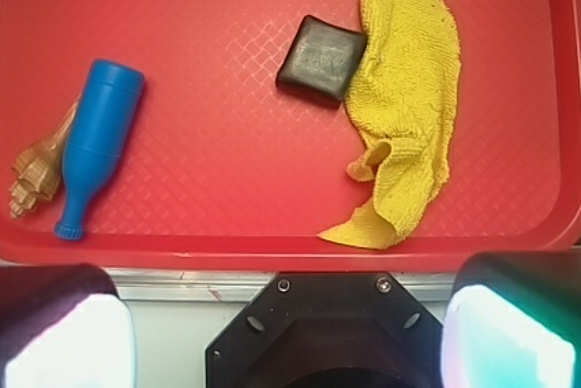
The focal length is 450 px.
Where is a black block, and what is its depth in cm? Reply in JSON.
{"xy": [322, 56], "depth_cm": 29.1}
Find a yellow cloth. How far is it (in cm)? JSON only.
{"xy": [407, 97], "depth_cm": 29.7}
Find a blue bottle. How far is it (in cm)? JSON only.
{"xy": [97, 141], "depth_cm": 27.7}
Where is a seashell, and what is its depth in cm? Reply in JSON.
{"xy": [42, 168], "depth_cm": 28.7}
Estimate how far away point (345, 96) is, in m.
0.296
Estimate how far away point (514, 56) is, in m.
0.304
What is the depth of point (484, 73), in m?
0.304
